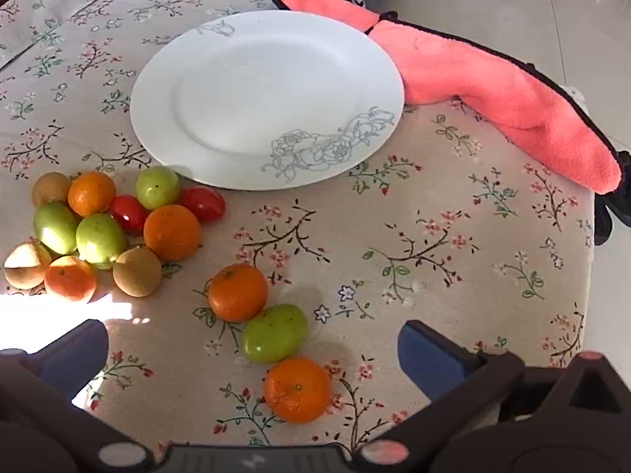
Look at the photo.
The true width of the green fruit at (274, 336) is 3.5 centimetres.
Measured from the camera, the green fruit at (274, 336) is 21.3 centimetres away.
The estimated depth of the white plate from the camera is 33.1 centimetres.
